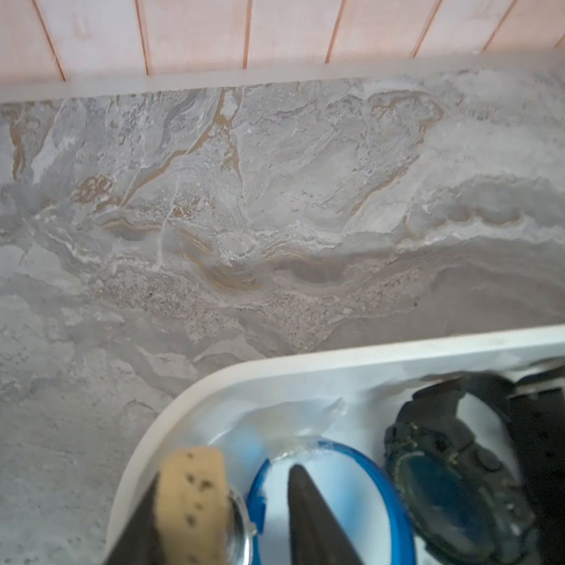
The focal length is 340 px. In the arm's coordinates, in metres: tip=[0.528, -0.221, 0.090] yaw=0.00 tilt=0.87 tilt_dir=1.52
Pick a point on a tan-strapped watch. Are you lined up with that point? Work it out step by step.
Tan-strapped watch: at (191, 503)
Where the gripper would land, going straight down: (232, 481)
Gap right in the image ≈ -0.010 m
Gap up in the image ≈ -0.002 m
Image right, in the arm's axes = (cos(yaw), sin(yaw)) = (cos(0.00), sin(0.00)) = (1.000, 0.000)
Image up, in the arm's axes = (-sin(yaw), cos(yaw)) = (0.000, 1.000)
Move = gap right × image right + gap up × image up = -0.010 × (1.000, 0.000) + (-0.002) × (0.000, 1.000) = (-0.010, -0.002) m
Goal = tip + move = (0.528, -0.221) + (-0.010, -0.002) = (0.518, -0.223) m
Distance to move = √((-0.010)² + (-0.002)²) = 0.010 m
Lined up (within 0.02 m)? 0.010 < 0.02, so yes
